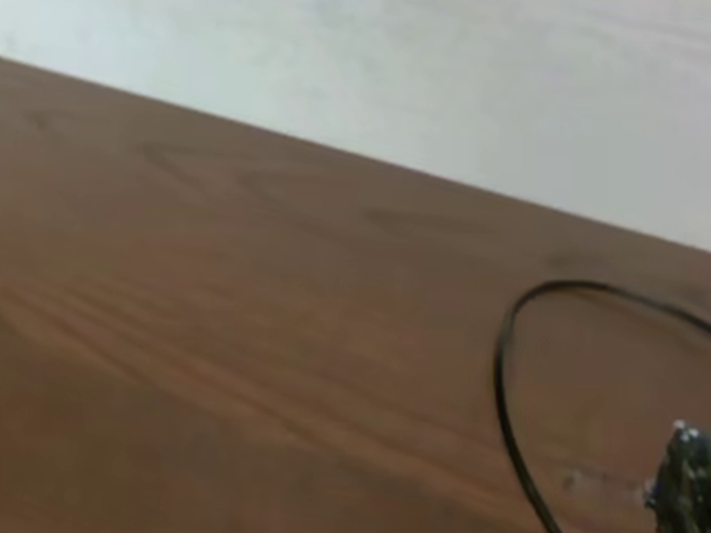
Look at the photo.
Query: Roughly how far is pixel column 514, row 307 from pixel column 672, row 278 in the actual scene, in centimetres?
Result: 14.4 centimetres.
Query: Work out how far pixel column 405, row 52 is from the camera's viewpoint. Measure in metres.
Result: 0.575 metres.
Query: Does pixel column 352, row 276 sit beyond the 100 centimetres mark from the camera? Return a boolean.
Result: False
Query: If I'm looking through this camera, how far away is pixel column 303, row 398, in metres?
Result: 0.361 metres.
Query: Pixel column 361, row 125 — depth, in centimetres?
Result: 61.4 centimetres.
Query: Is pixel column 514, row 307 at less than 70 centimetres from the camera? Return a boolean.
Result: True
